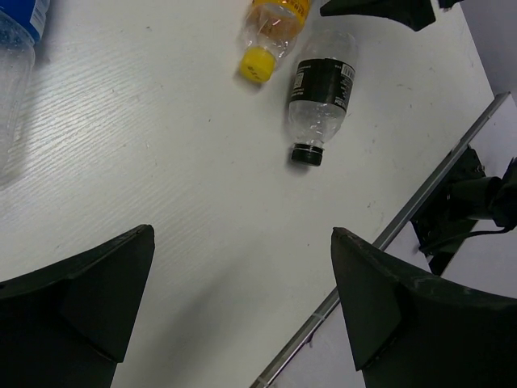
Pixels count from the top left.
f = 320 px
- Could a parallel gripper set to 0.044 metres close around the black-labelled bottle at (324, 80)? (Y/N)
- N
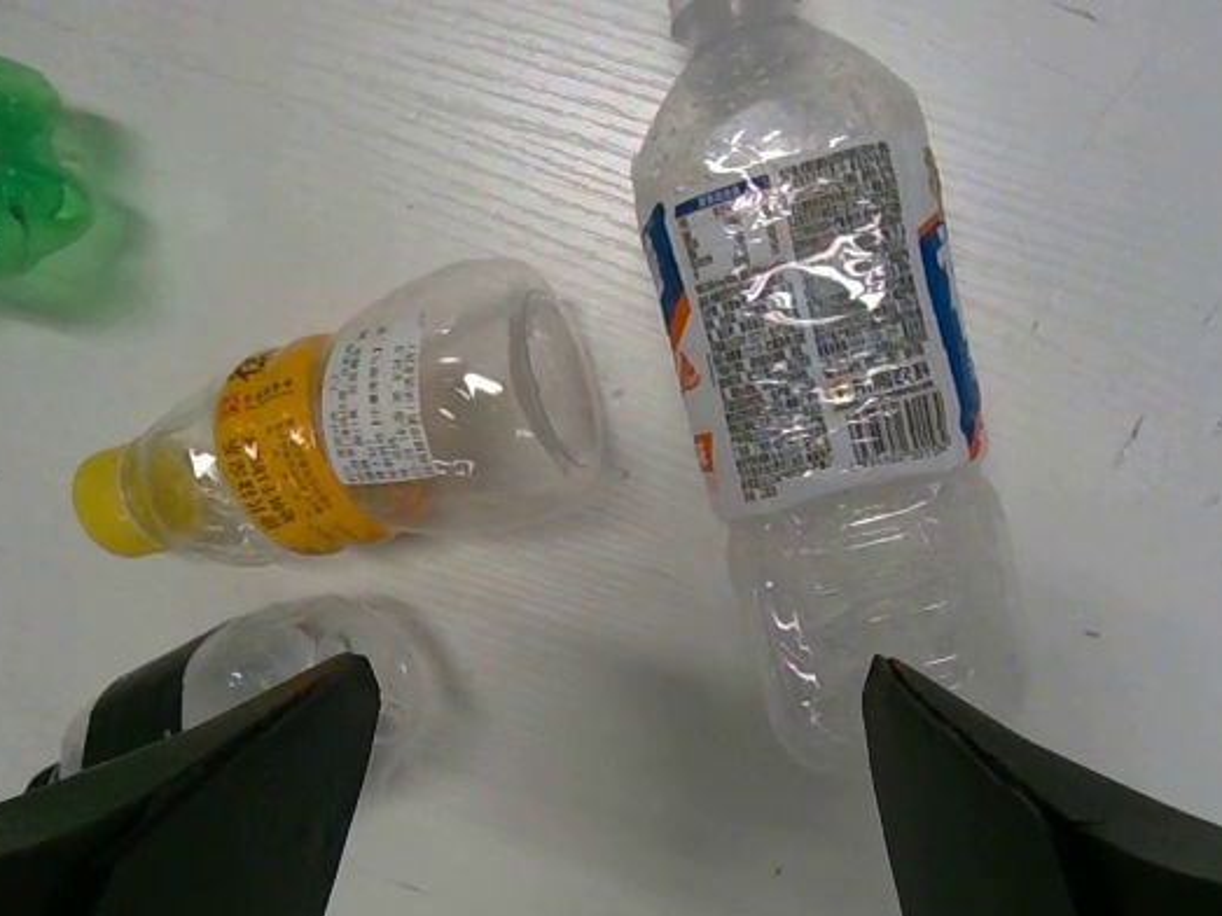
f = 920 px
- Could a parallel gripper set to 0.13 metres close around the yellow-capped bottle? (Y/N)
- Y
